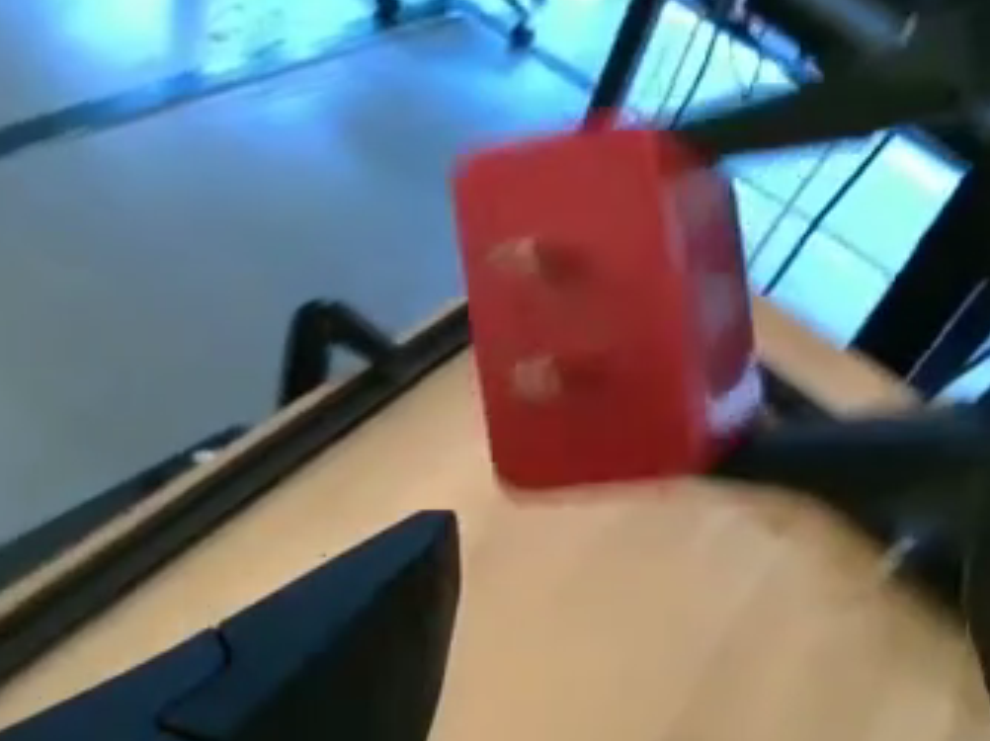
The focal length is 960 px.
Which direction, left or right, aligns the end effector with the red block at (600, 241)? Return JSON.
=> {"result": "left"}
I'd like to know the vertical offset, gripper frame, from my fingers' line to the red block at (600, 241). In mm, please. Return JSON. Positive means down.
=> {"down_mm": -26}
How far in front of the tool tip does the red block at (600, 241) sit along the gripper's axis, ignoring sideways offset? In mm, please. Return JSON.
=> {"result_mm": 50}
